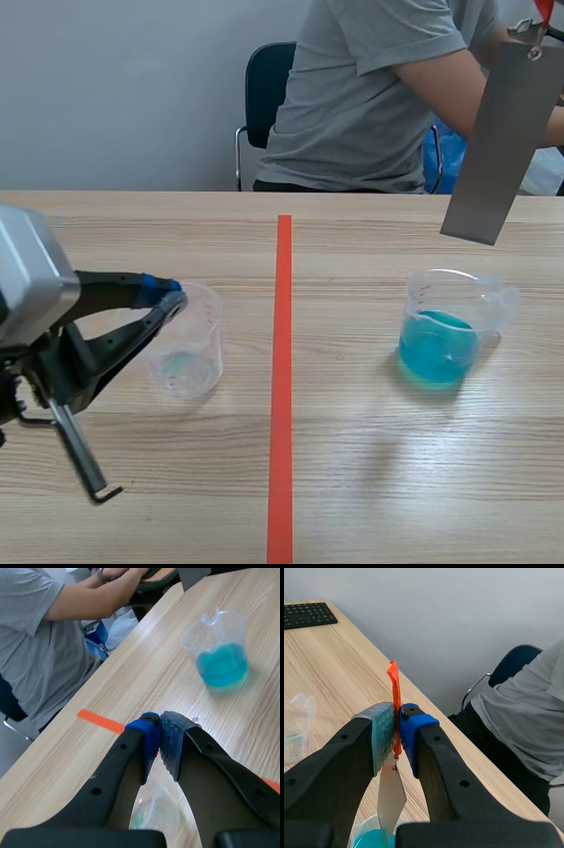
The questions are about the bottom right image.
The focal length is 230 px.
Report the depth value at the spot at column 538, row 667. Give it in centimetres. About 70 centimetres from the camera.
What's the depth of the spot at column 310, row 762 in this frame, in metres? Approximately 0.07 metres.
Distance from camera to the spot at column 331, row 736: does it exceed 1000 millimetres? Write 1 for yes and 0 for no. 0
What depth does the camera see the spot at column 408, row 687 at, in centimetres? I'd say 65 centimetres.
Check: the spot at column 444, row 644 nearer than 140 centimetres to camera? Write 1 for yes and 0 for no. 1
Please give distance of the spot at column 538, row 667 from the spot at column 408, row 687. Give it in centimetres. approx 40 centimetres
